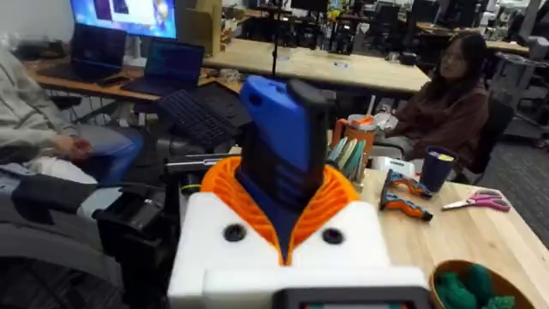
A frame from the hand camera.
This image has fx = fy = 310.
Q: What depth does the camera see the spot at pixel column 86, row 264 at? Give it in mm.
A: Roughly 393 mm.
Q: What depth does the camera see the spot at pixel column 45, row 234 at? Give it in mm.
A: Roughly 385 mm.
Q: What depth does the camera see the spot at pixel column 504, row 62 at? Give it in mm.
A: Roughly 3245 mm.
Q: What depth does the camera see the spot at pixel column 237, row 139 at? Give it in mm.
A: Roughly 1003 mm.
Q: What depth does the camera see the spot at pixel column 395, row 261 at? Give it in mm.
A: Roughly 607 mm.
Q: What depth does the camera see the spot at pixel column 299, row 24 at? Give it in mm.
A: Roughly 4490 mm.
